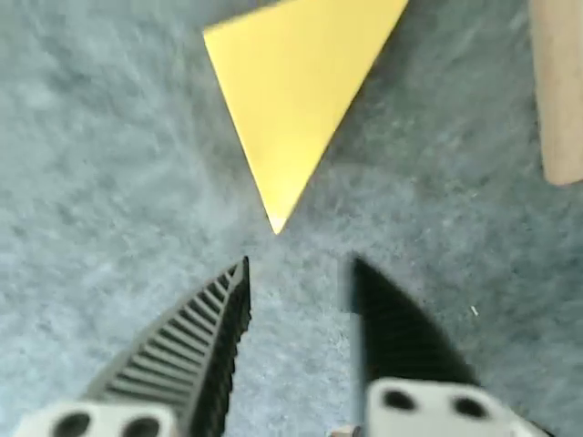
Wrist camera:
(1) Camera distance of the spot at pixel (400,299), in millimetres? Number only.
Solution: 106
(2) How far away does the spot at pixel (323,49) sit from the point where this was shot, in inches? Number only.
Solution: 5
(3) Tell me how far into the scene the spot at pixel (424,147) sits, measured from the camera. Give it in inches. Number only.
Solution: 5
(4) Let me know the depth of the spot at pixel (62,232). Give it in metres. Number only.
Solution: 0.15
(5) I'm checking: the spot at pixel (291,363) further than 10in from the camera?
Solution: no
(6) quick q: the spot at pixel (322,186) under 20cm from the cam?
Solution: yes
